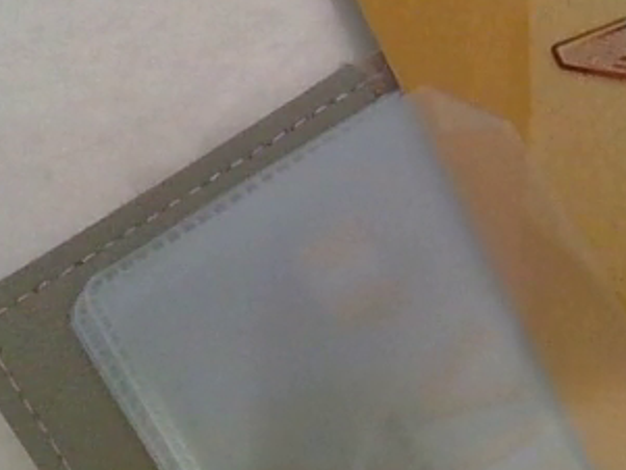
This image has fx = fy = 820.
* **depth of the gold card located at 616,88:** 3.3 inches.
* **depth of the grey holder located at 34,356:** 3.9 inches.
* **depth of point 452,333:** 3.8 inches.
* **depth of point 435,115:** 3.7 inches.
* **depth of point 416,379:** 3.8 inches.
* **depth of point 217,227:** 3.9 inches.
